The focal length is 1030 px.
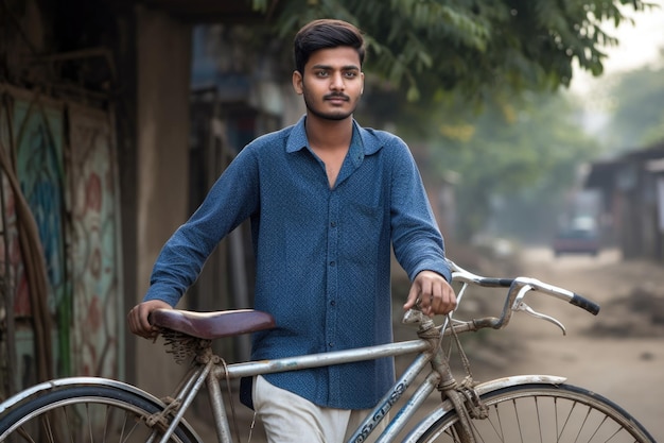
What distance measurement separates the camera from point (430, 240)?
105 inches

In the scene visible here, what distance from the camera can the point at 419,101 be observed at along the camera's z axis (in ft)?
42.9

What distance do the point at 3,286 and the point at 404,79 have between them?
14.3 ft

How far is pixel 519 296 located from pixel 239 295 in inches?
219

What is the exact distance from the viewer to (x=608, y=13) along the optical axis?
606 centimetres

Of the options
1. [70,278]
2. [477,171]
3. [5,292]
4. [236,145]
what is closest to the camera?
[5,292]

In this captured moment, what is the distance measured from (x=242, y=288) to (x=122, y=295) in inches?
78.0

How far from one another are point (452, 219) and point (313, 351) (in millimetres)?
39850

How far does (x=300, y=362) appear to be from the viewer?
2615 millimetres

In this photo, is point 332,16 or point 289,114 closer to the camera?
point 332,16

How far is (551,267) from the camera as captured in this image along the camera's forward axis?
31234 millimetres

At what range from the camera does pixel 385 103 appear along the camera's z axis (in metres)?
15.2

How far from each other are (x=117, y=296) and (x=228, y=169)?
365 cm

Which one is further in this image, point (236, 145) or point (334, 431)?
point (236, 145)

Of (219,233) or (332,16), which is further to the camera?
(332,16)

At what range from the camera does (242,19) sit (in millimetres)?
6938

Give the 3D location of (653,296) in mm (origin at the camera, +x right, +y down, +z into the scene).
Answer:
(4541, 1062, 14461)

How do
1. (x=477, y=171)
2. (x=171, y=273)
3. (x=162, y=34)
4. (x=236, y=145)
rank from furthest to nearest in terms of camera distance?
(x=477, y=171)
(x=236, y=145)
(x=162, y=34)
(x=171, y=273)

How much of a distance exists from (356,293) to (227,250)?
18.8ft

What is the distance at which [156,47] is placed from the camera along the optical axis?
6531mm

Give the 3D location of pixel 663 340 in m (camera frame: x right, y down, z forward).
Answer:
(3.89, 1.40, 12.05)

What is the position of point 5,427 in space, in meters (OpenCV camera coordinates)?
(-0.73, 0.46, 2.31)

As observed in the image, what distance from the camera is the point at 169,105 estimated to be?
6738 millimetres
